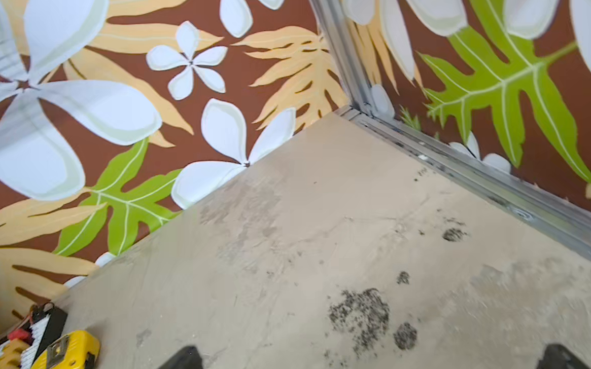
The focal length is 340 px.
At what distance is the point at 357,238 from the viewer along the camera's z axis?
0.346 m

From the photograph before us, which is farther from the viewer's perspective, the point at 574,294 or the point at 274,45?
the point at 274,45

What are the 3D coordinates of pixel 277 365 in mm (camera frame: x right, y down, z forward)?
(-11, 138, 295)

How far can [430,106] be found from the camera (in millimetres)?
443

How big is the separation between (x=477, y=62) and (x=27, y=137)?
534mm

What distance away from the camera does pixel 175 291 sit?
0.430 m

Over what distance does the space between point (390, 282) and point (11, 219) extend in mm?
494

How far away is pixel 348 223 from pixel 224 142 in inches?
11.24

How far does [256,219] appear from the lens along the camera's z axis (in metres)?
0.455

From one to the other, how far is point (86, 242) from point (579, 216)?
24.87 inches

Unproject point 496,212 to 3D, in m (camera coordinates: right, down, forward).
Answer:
(0.185, 0.025, 0.284)

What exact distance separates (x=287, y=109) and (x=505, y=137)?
0.355m

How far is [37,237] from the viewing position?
1.789 ft

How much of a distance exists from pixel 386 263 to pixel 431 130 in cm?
25.0

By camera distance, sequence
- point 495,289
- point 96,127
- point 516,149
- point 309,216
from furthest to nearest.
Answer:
point 96,127, point 309,216, point 516,149, point 495,289

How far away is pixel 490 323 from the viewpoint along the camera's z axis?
227mm

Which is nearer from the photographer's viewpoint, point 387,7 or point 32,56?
point 387,7

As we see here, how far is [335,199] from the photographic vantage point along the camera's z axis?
409mm

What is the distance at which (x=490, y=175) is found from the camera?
374mm

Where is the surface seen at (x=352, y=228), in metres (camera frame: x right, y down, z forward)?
(0.063, 0.044, 0.361)

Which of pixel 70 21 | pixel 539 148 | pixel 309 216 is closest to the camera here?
pixel 539 148

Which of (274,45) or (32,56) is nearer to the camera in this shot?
(32,56)

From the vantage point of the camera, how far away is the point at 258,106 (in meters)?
0.572
